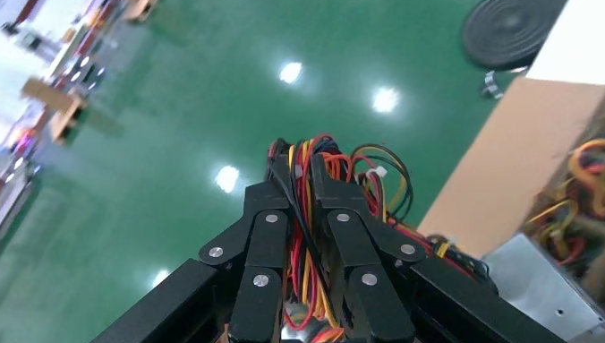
### Find the depth of pixel (87, 251). (Unit: meters) Answer in JSON.
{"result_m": 1.9}

### Camera-to-pixel (203, 70) range (meters)? Answer in JSON.
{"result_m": 2.0}

### What's the distance to pixel (593, 29) from the camera position (meters)? Answer in JSON.
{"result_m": 0.9}

